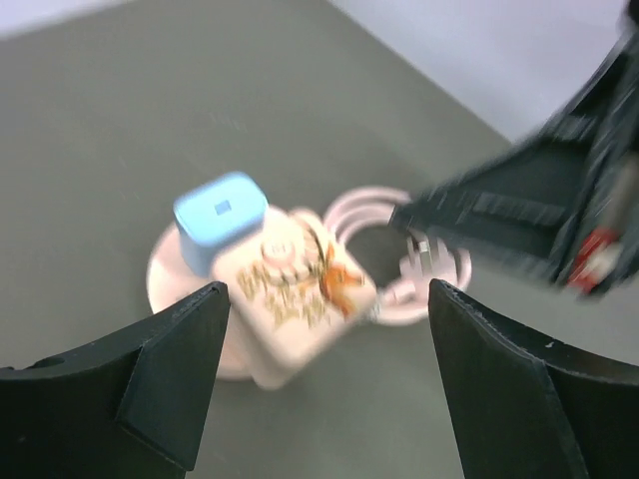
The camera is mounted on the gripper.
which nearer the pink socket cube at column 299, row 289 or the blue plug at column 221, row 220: The pink socket cube
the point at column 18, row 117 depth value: 26.3 cm
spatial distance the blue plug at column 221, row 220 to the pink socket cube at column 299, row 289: 5.6 cm
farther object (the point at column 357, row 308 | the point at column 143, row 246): The point at column 143, row 246
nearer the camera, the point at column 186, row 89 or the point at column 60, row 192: The point at column 60, row 192
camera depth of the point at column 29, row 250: 22.4 cm
